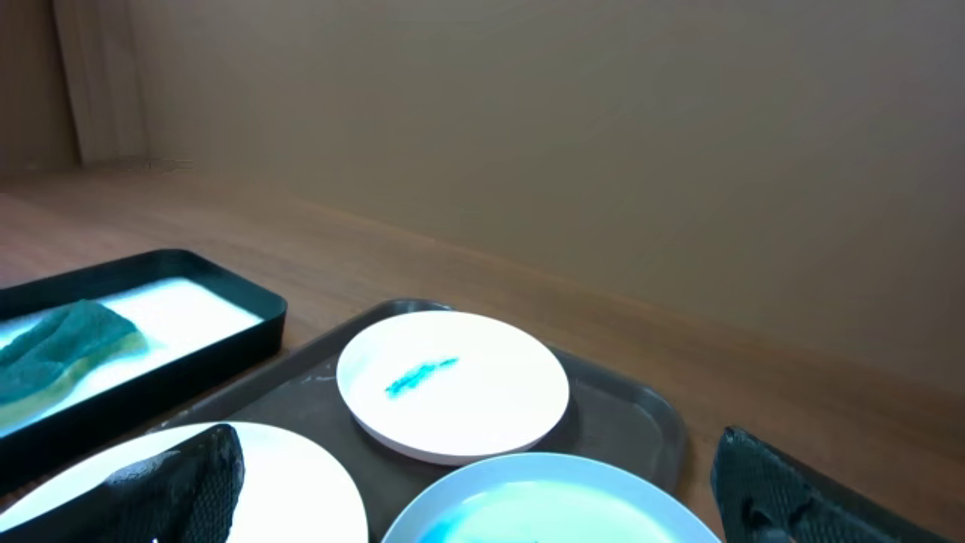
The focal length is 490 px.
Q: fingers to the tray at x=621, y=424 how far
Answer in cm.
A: 32.7 cm.
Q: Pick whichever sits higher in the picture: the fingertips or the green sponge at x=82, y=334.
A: The green sponge at x=82, y=334.
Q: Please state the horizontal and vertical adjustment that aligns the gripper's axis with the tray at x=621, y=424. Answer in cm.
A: Right: 11.3 cm; down: 20.2 cm.
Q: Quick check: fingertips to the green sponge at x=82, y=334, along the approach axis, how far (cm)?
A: 23.8 cm.
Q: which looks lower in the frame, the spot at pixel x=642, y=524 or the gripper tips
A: The spot at pixel x=642, y=524.
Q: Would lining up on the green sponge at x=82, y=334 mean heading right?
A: Nope.
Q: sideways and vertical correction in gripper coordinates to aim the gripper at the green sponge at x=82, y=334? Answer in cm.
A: Left: 30.0 cm; down: 12.5 cm.
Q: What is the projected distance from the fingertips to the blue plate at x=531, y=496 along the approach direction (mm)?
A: 144 mm.
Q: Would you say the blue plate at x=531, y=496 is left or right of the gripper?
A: Right.
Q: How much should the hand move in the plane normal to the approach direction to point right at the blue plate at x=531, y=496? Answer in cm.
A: Right: 3.2 cm; down: 18.2 cm.
